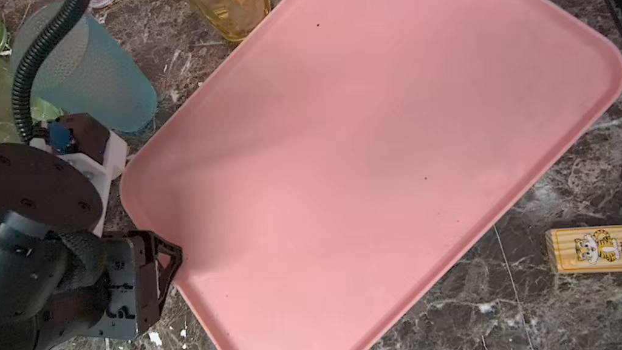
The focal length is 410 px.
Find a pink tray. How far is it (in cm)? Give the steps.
Position in the image: (415, 85)
Endpoints: (245, 39), (463, 253)
Apparent span = sqrt((463 - 245)^2 + (253 - 39)^2) = 305 px
True span ≈ 27.2 cm
Distance = focal length * true span / apparent span = 410 * 27.2 / 305 = 36.6 cm
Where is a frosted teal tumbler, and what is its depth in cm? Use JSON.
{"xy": [90, 80], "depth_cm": 34.6}
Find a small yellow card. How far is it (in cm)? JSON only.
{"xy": [613, 247], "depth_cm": 28.1}
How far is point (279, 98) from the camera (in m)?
0.39
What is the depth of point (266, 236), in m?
0.36
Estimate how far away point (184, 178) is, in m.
0.40
